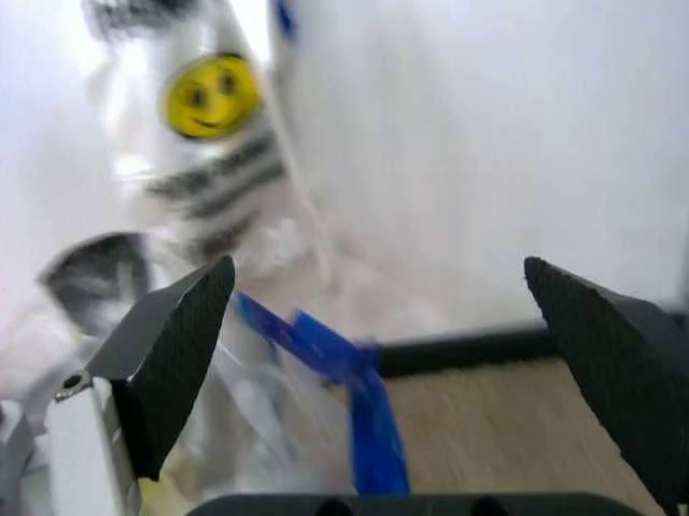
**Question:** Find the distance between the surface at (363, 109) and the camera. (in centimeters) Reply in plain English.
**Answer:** In this image, the depth of the surface at (363, 109) is roughly 39.1 cm.

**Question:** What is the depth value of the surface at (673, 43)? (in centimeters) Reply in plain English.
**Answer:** Measured from the camera, the surface at (673, 43) is 33.0 cm away.

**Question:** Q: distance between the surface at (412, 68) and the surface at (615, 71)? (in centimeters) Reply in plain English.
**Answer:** The distance of the surface at (412, 68) from the surface at (615, 71) is about 20.0 cm.

